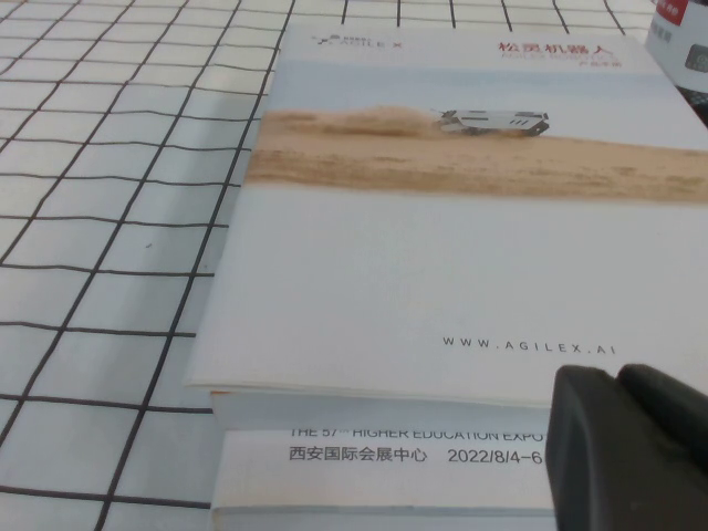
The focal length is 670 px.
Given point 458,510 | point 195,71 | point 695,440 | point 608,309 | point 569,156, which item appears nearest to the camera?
point 695,440

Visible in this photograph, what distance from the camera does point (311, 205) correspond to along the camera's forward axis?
27.0 cm

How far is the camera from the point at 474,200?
0.28 metres

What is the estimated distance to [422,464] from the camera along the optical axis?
207 millimetres

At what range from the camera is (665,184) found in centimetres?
28.7

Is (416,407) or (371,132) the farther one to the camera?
(371,132)

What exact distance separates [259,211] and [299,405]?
3.61 inches

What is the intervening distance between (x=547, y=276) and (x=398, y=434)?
0.08 metres

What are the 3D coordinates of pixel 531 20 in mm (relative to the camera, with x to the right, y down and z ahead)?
(163, -225, 597)

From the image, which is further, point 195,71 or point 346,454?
point 195,71

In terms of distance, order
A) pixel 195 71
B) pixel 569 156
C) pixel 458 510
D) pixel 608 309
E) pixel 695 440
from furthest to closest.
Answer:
pixel 195 71 → pixel 569 156 → pixel 608 309 → pixel 458 510 → pixel 695 440

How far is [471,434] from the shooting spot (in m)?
0.21

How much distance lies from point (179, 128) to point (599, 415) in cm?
40.1

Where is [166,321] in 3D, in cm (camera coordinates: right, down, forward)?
(-8.3, 2.2, 30.9)

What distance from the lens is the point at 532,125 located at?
0.33 m

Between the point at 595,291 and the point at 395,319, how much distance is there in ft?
0.24

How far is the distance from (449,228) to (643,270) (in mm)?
71

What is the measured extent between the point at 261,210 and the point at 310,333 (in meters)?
0.07

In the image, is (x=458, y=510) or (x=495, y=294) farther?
(x=495, y=294)

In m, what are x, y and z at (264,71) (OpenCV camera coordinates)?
(-0.063, -0.157, 0.518)

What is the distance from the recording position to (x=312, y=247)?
250mm

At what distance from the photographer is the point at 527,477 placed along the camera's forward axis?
0.20 m

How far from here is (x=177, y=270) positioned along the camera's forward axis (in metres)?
0.34
